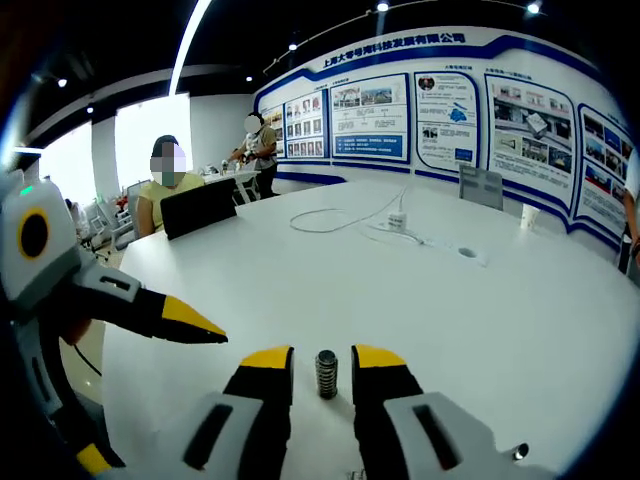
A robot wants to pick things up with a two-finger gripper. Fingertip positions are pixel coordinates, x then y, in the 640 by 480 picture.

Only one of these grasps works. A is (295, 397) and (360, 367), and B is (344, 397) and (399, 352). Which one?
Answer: A

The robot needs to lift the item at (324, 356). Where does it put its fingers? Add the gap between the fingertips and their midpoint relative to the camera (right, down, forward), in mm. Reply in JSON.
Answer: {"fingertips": [[302, 378], [351, 377]], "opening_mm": 36, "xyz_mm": [2, 96, 133]}

